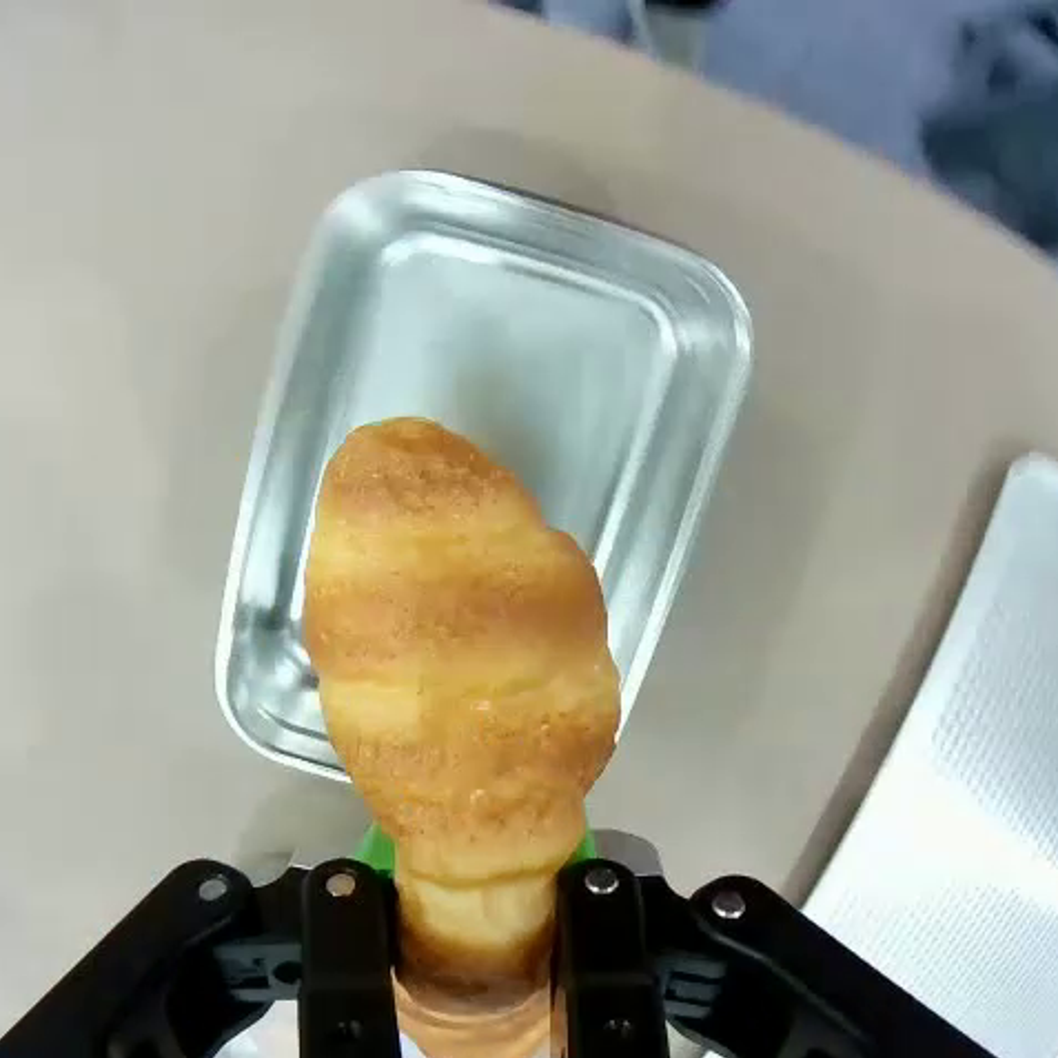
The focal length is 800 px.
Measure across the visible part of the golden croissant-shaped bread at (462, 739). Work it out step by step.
Real size ~ 4.1 cm
Opposite edges: (345, 767), (621, 703)
Size in pixels = sqrt((621 - 345)**2 + (767 - 703)**2) = 283 px
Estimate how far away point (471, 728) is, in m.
0.10
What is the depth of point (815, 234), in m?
0.26
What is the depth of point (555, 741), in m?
0.11
